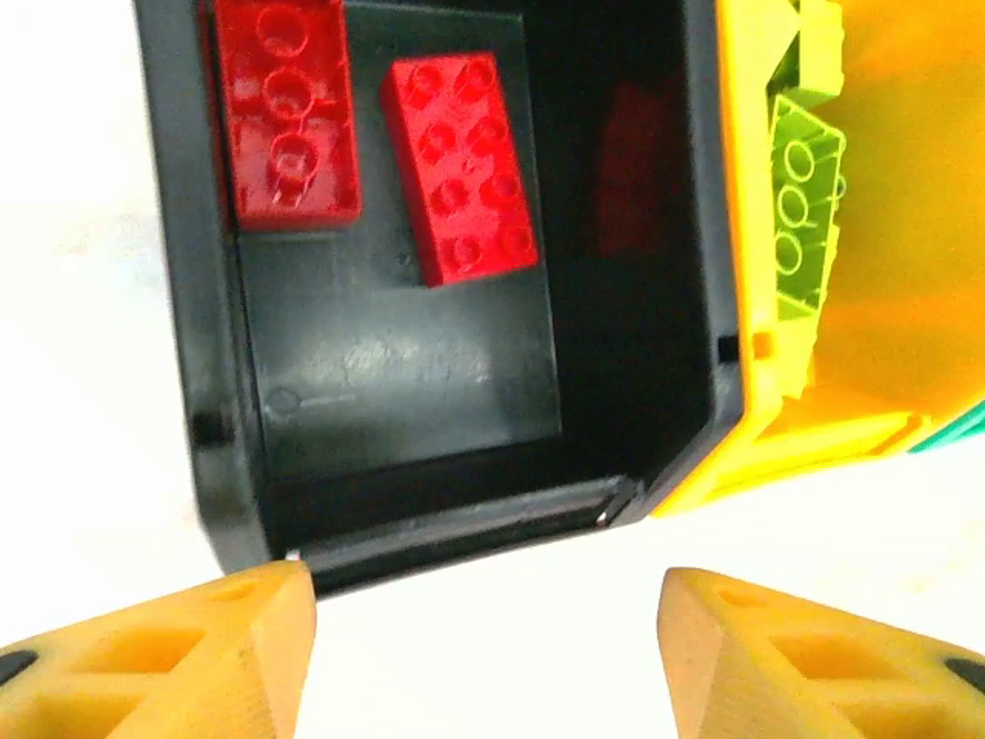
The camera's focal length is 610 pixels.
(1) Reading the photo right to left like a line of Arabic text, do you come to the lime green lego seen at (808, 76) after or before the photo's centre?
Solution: before
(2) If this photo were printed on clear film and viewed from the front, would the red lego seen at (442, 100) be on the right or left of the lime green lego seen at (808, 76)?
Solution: left
